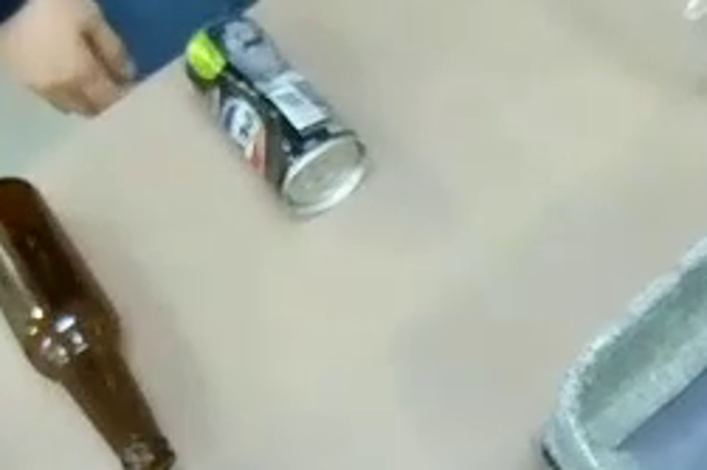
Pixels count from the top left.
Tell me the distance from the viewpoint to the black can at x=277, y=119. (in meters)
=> 0.515
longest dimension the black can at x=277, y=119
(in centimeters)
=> 12.0
